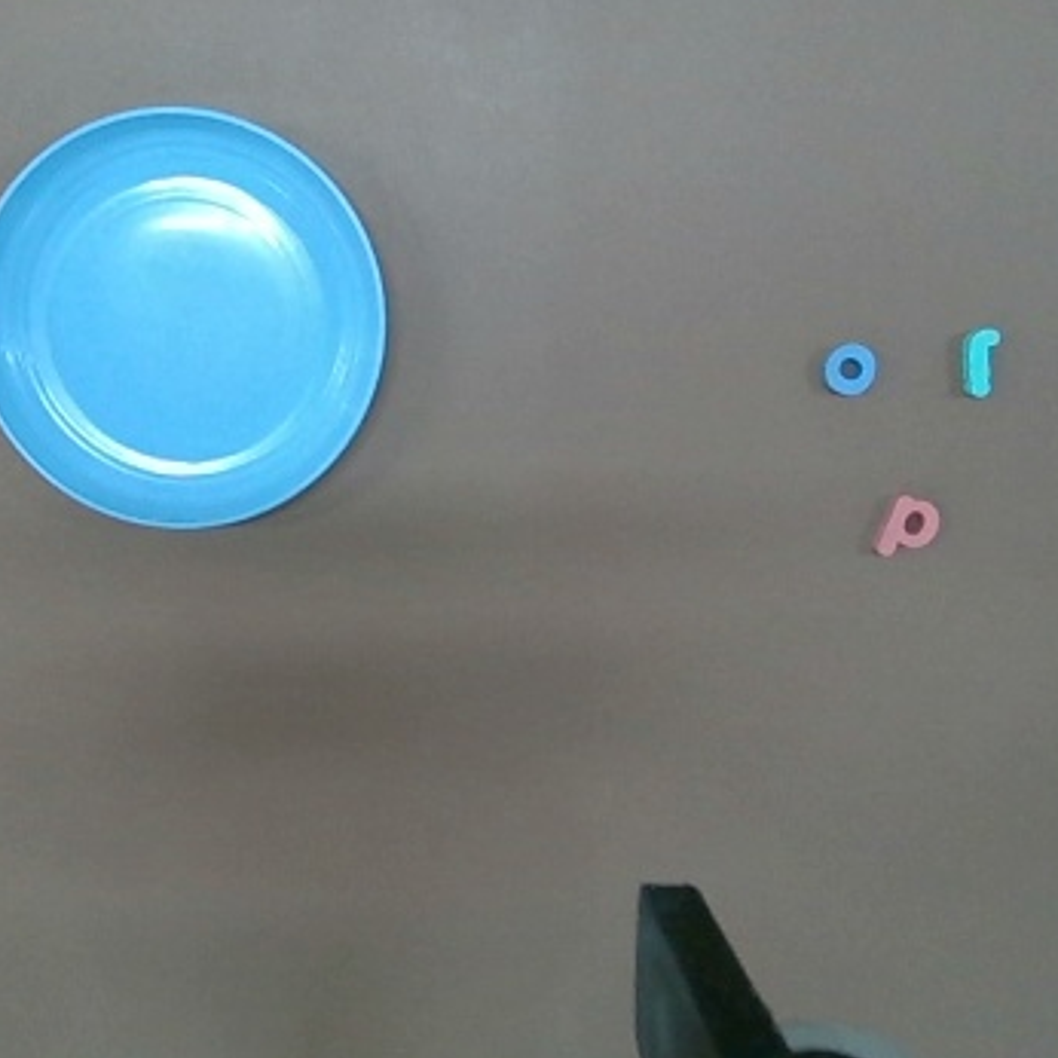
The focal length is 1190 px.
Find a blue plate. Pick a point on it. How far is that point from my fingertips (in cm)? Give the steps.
Where the fingertips would meet: pixel (292, 910), depth ≈ 16.4 cm
Blue plate: pixel (178, 295), depth ≈ 57.4 cm
Ahead = object depth - fingertip depth = 57.4 - 16.4 = 41.0 cm
Right of the fingertips ≈ -8.1 cm
Down from the fingertips ≈ -14.3 cm
Total distance = √(ahead² + right² + down²) = √(41.0² + (-8.1)² + (-14.3)²) = 44.2 cm
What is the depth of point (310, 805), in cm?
62.3
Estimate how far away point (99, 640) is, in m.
0.61
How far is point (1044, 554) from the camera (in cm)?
59.5
